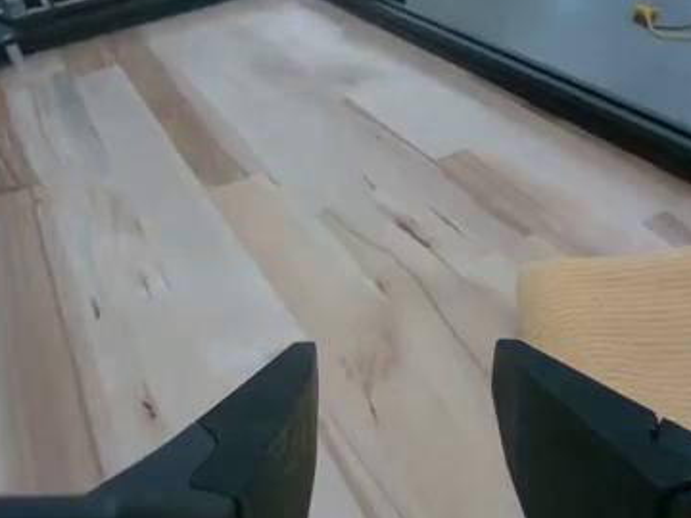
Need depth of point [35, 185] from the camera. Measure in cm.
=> 41.8 cm.
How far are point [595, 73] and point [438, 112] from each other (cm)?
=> 226.1 cm.
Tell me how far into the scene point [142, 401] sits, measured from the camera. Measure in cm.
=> 26.3 cm.
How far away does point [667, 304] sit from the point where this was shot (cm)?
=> 23.6 cm.
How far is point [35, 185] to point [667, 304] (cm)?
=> 38.4 cm.
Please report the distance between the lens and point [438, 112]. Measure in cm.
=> 43.6 cm.
